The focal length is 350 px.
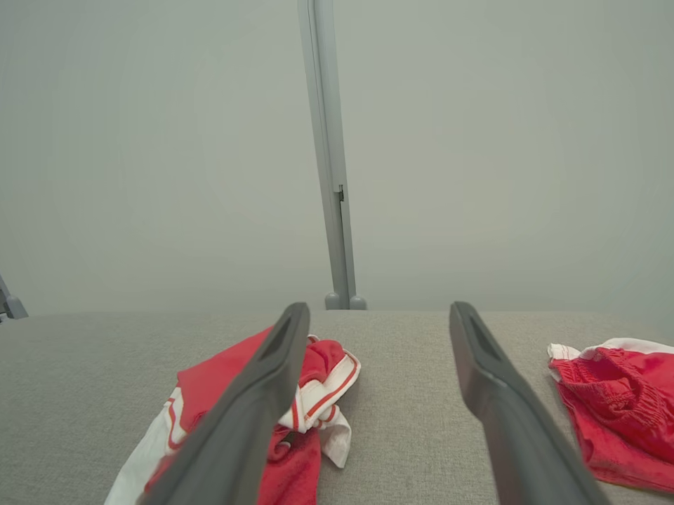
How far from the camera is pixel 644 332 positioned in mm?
400

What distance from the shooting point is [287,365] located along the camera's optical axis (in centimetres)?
8.2

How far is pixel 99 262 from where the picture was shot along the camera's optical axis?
3.164 ft

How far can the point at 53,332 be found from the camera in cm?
54.8

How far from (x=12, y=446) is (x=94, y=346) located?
0.577ft

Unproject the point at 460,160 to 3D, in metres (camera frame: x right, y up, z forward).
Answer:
(0.240, 0.180, 0.670)

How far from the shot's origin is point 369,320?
1.569 ft

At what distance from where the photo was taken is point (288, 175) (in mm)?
775

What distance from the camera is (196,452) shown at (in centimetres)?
6.0

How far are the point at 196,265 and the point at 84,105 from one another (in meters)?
0.414

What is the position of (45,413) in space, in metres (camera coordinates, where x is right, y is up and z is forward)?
(-0.295, -0.163, 0.356)

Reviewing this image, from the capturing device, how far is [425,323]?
17.97 inches

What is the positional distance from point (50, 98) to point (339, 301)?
2.577ft

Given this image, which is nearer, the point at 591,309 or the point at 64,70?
the point at 591,309

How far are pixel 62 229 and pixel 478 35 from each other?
1057mm

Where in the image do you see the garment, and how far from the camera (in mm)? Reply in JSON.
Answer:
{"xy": [297, 468], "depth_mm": 219}

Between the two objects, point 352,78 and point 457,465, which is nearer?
point 457,465

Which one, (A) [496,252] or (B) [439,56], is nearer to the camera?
(B) [439,56]
